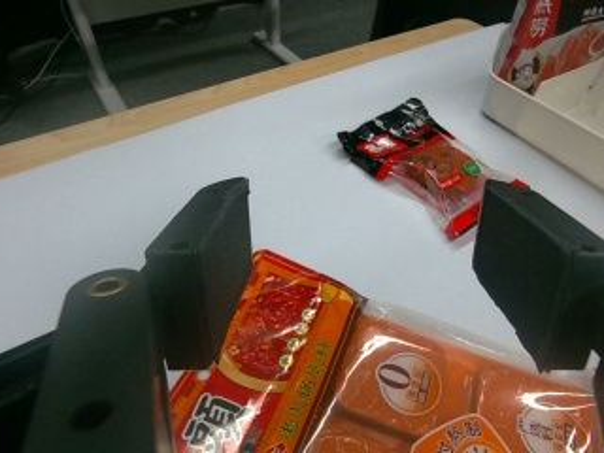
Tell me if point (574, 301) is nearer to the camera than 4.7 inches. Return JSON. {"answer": true}
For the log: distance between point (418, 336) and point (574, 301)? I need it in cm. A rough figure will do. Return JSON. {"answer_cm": 19}
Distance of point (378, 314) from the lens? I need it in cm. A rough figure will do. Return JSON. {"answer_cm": 28}
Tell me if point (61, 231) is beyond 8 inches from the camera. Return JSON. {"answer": true}
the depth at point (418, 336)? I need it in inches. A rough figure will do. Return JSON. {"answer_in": 10}
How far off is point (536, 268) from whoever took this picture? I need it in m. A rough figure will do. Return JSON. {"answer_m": 0.08}
